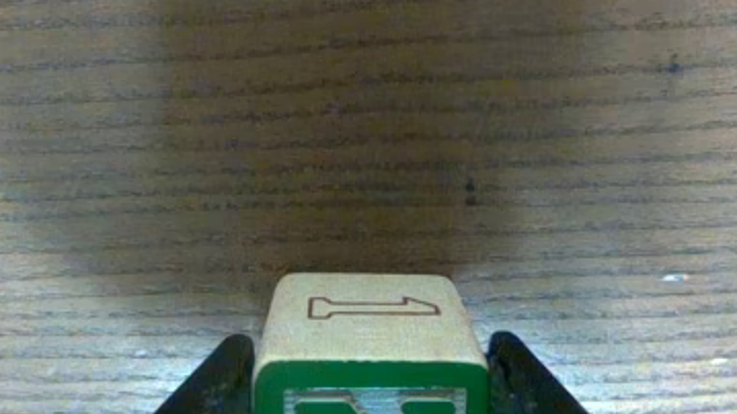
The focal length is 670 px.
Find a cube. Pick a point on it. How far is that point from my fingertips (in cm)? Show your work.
Where the fingertips would meet: pixel (353, 373), depth ~ 9.5 cm
Cube: pixel (370, 365), depth ~ 7.5 cm
Ahead = object depth - fingertip depth = 7.5 - 9.5 = -2.0 cm
Right of the fingertips ~ 0.2 cm
Down from the fingertips ~ -0.8 cm
Total distance = sqrt(ahead**2 + right**2 + down**2) = sqrt((-2.0)**2 + 0.2**2 + (-0.8)**2) = 2.2 cm
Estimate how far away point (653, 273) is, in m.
0.11
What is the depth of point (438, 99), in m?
0.11
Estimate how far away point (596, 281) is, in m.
0.11
